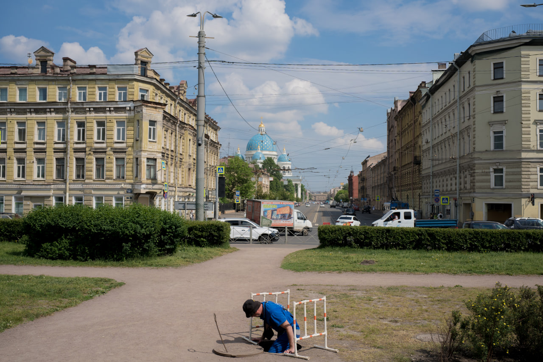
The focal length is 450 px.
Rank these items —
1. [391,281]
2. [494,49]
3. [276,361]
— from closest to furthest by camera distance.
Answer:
[276,361], [391,281], [494,49]

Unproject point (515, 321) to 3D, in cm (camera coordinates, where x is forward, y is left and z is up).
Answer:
(642, -350, -201)

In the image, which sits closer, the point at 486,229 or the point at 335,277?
the point at 335,277

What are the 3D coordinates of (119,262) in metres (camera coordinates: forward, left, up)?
(16.80, 5.70, -3.06)

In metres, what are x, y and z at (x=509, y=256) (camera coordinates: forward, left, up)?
(18.19, -9.70, -3.09)

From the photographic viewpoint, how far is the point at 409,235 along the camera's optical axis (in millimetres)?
20219

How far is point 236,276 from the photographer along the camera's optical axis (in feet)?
48.8

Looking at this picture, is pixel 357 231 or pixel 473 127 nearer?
pixel 357 231

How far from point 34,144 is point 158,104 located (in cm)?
1238

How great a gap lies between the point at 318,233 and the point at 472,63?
84.2ft

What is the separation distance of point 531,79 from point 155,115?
31880mm

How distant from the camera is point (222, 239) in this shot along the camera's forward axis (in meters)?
22.4

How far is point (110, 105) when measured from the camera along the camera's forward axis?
40000 millimetres

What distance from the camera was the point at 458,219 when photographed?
4225cm

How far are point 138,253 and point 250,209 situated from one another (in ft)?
83.9

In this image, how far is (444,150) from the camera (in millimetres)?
49188

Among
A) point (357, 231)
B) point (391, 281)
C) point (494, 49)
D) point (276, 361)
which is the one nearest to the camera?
point (276, 361)

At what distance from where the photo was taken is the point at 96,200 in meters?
40.7

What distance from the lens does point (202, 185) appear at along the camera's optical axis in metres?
21.9

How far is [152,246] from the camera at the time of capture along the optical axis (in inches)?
688

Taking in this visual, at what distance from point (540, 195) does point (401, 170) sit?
137 ft

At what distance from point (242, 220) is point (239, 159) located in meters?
49.2

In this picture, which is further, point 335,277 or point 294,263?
point 294,263
